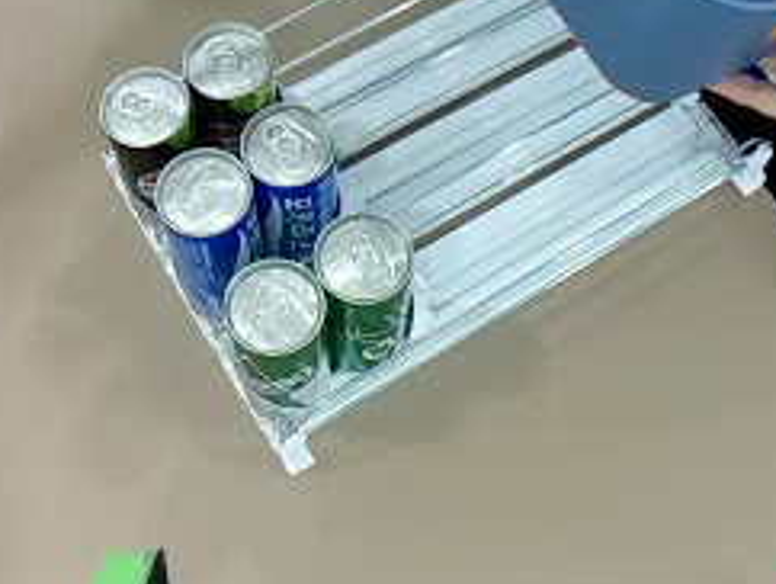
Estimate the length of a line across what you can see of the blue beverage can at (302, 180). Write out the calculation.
True size ≈ 4.3 cm
Opposite edges: (257, 191), (335, 173)
Size in pixels = √((335 − 257)² + (191 − 173)²) = 80 px
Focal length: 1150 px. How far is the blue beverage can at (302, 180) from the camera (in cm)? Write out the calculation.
Depth = focal length × true size / size in pixels = 1150 × 4.3 / 80 = 61.8 cm
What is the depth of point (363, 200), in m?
0.753
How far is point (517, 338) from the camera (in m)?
0.729
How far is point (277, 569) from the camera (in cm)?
66.2
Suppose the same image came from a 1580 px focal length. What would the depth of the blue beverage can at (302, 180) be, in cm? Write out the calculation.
Depth = focal length × true size / size in pixels = 1580 × 4.3 / 80 = 84.9 cm
